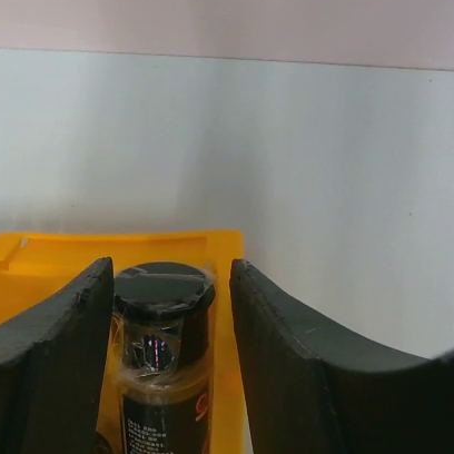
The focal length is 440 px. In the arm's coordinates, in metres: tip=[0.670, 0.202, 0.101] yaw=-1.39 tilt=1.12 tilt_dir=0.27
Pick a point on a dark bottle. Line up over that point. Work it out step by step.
Dark bottle: at (163, 298)
Where the gripper would land: (172, 269)
Gap right in the image ≈ 0.000 m
Gap up in the image ≈ -0.010 m
Image right, in the arm's axes = (cos(yaw), sin(yaw)) = (cos(-1.39), sin(-1.39)) = (0.180, -0.984)
Image up, in the arm's axes = (-sin(yaw), cos(yaw)) = (0.984, 0.180)
Move = gap right × image right + gap up × image up = 0.000 × (0.180, -0.984) + (-0.010) × (0.984, 0.180) = (-0.010, -0.002) m
New position = tip + move = (0.670, 0.202) + (-0.010, -0.002) = (0.660, 0.200) m
Distance to move = √((-0.010)² + (-0.002)²) = 0.010 m
Lined up already (within 0.02 m)? 0.010 < 0.02, so yes
